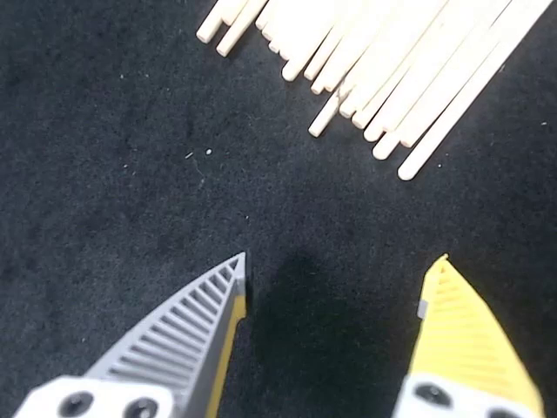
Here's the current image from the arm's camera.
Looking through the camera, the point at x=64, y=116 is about 16 centimeters away.
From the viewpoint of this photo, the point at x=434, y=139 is 14 centimeters away.
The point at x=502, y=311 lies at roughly 13 centimeters from the camera.
